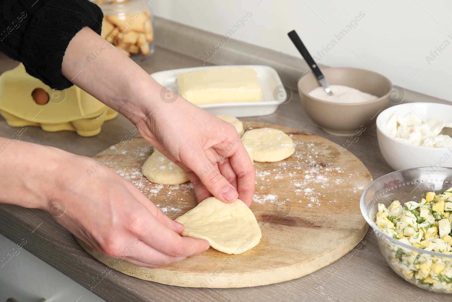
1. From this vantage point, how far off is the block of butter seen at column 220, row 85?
Approx. 91.8 cm
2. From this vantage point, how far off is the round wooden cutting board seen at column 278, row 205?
Approx. 72.6 cm
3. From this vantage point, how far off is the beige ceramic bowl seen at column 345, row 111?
Approx. 81.5 cm
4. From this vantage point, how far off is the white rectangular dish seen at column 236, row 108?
Approx. 89.8 cm
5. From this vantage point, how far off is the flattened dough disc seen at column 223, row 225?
Approx. 69.2 cm
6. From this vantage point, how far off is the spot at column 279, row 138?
Approx. 83.1 cm
